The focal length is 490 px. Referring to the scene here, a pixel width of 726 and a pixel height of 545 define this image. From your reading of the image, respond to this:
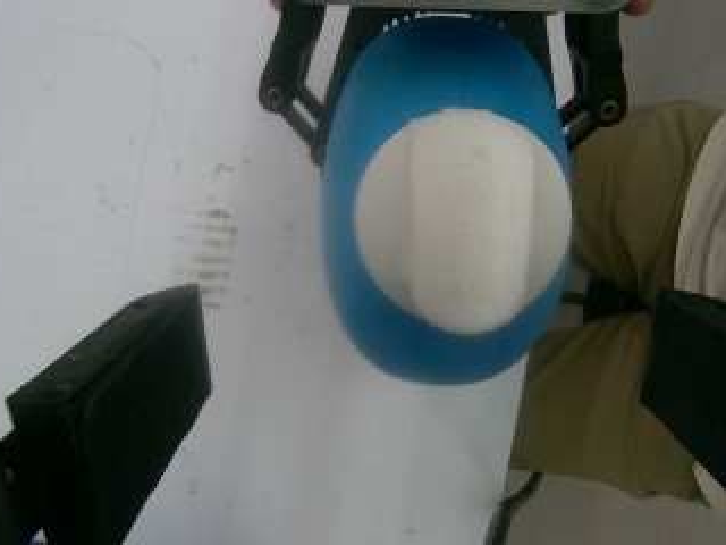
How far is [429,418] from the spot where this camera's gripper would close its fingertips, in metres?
0.265

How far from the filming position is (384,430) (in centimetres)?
35.8

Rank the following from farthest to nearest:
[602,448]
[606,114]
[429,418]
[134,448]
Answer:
1. [602,448]
2. [429,418]
3. [606,114]
4. [134,448]

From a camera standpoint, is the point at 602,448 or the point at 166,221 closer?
the point at 166,221

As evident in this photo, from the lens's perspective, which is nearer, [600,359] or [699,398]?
[699,398]

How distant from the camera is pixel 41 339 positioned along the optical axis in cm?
37.2

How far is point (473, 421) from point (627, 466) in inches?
8.54

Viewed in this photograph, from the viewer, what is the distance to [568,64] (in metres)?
0.352

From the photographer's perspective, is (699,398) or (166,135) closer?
(699,398)

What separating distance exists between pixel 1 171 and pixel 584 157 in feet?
1.632

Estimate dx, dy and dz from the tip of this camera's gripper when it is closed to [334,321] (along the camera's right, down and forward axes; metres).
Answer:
(-0.033, 0.028, 0.247)

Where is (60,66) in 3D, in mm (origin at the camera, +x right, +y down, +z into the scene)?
(-227, -154, 373)

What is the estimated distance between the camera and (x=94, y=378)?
0.066 m

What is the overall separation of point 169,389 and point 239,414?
299mm

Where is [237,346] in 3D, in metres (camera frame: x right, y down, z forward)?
(-0.092, 0.054, 0.364)

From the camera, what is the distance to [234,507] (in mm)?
363

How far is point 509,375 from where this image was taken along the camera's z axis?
35.4cm

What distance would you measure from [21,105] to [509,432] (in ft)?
1.430

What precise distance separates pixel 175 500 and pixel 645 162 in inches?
19.56

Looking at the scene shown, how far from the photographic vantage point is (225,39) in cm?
36.7

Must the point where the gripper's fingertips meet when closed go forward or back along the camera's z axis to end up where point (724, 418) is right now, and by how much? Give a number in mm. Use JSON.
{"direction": "back", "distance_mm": 36}

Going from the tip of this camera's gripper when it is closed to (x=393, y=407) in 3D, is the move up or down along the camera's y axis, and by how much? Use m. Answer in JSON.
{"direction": "down", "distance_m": 0.091}

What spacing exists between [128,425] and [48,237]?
36.5 cm

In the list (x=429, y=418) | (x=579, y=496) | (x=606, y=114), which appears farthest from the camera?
(x=579, y=496)

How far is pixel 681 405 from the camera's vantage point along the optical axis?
0.287 feet

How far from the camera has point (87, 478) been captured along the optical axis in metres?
0.062

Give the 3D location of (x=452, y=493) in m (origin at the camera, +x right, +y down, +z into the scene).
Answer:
(0.065, 0.161, 0.355)
